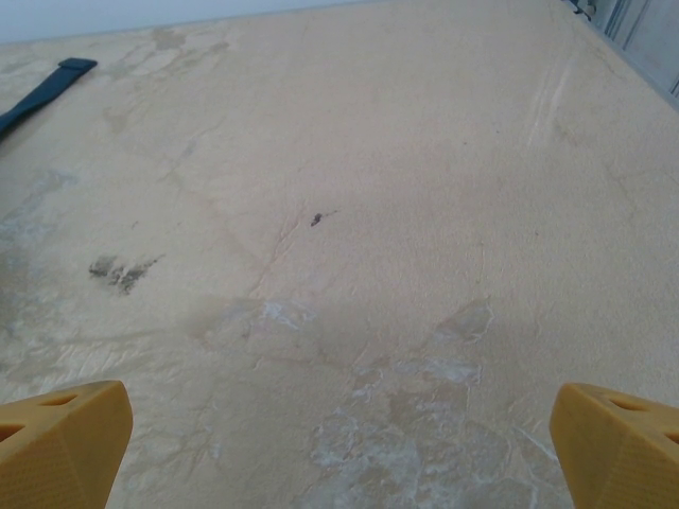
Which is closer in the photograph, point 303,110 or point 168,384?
point 168,384

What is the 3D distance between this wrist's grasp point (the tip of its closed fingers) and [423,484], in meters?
0.065

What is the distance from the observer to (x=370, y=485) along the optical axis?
0.137m

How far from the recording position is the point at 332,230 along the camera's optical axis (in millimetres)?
210

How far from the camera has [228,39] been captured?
14.04 inches

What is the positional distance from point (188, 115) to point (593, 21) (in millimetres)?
365

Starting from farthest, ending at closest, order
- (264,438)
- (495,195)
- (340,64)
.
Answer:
(340,64) > (495,195) > (264,438)

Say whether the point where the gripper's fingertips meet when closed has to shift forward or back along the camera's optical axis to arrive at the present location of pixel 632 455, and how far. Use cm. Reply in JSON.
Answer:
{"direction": "back", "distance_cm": 2.4}

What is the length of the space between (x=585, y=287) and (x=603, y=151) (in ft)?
0.346

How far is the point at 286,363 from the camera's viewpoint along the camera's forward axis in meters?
0.166

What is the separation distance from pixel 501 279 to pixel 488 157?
0.088 meters

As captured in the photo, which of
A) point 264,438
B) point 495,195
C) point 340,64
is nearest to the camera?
point 264,438

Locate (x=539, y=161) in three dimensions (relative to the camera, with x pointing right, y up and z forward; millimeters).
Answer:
(113, 53, 236)

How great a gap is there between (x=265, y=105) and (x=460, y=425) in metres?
0.236

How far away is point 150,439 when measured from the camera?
0.150 m

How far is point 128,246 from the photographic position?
21.0cm

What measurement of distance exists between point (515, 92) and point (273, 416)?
25.8cm

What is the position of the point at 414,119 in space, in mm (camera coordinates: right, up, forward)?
(47, 87, 268)

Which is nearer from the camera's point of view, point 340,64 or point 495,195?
point 495,195

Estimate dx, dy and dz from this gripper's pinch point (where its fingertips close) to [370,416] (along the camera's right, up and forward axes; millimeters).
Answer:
(10, -24, 58)

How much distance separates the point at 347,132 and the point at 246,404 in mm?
176

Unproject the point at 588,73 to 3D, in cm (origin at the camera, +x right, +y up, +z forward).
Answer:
(17.7, 12.9, 29.4)

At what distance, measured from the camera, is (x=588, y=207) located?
0.212m

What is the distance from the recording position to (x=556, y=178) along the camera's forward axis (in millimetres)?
227

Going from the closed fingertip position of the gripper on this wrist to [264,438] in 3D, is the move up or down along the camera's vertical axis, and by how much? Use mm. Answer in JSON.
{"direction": "down", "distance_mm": 31}

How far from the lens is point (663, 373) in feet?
0.511

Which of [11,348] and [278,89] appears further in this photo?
[278,89]
